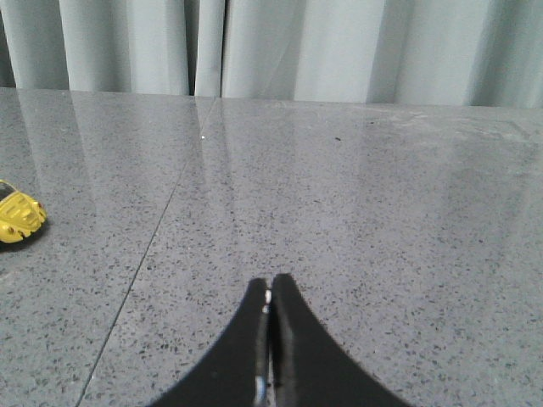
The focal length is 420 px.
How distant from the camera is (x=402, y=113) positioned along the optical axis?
2.057 feet

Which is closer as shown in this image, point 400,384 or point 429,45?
point 400,384

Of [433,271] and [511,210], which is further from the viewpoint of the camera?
[511,210]

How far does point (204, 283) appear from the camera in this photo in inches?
9.87

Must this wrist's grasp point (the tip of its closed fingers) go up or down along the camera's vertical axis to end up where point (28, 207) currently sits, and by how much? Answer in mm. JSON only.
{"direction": "up", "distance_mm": 23}

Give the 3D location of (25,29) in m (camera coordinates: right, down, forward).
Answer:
(-0.371, -0.252, 0.644)

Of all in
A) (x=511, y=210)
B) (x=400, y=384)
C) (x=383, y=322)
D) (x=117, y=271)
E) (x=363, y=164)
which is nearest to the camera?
(x=400, y=384)

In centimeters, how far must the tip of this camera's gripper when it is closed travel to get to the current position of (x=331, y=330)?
11.5

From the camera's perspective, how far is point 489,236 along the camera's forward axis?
314mm

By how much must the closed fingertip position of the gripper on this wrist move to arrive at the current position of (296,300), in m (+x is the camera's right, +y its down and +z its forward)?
(0.003, -0.007, -0.020)

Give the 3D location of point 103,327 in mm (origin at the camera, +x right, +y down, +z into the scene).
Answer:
(-85, 69, 216)

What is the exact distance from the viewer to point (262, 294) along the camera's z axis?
10.0cm

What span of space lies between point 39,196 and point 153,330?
19.3cm

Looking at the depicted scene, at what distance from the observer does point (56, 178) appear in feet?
1.229

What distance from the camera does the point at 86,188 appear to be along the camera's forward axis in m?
0.359

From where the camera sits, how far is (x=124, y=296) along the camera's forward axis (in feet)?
0.779

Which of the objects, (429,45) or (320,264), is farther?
(429,45)

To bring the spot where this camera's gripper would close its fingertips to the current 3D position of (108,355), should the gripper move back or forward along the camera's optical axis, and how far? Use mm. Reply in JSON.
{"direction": "forward", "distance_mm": 84}

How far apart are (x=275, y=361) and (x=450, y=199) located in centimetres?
32.0

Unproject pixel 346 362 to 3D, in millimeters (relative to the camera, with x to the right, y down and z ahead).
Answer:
(13, 29, 73)

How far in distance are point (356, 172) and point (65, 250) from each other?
267 mm

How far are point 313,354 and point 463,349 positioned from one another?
0.563ft

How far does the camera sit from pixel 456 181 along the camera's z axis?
405 millimetres

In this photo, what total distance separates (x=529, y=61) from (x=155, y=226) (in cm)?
64.5

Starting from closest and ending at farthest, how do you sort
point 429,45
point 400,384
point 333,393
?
point 333,393 → point 400,384 → point 429,45

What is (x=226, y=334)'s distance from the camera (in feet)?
0.273

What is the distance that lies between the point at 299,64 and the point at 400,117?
182mm
